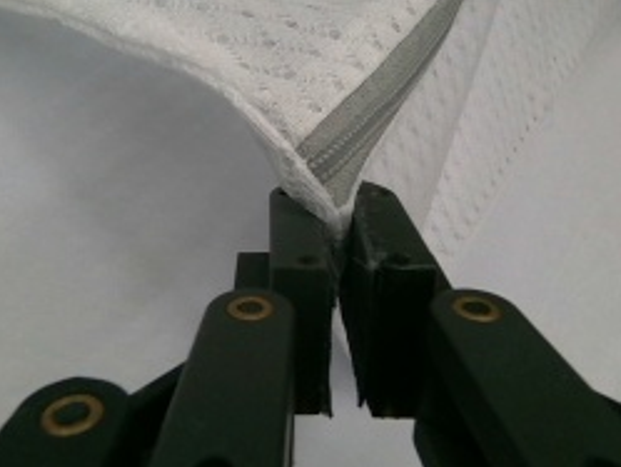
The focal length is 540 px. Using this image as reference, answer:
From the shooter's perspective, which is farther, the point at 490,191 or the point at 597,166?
the point at 597,166

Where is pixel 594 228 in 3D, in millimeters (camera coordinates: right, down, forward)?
(103, -2, 204)

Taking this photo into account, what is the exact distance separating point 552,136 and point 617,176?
3.5 centimetres

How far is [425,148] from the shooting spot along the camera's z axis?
0.167m

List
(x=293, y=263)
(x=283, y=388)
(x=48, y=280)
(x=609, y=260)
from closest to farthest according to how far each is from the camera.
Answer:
1. (x=283, y=388)
2. (x=293, y=263)
3. (x=48, y=280)
4. (x=609, y=260)

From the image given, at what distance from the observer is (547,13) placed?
21.8 centimetres

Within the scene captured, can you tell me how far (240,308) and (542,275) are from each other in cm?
14.0

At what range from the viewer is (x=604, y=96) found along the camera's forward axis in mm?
228

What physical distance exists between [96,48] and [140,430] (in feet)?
0.339

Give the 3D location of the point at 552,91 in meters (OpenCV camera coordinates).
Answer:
(0.092, -0.055, 0.212)

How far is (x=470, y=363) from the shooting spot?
2.54 inches

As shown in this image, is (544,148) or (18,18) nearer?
(18,18)

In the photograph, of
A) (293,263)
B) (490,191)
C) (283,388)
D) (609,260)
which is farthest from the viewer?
(609,260)

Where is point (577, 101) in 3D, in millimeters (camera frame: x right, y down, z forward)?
(105, -52, 218)

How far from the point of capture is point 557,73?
8.47 inches

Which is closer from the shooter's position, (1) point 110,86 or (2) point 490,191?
(1) point 110,86

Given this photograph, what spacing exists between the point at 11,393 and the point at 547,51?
21.3 centimetres

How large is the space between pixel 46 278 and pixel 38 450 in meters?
0.070

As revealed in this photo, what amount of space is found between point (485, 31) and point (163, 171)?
0.129 meters

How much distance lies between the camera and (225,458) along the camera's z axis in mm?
51

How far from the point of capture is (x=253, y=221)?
5.48 inches

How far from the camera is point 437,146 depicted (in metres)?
0.171

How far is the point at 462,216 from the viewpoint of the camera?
0.173m
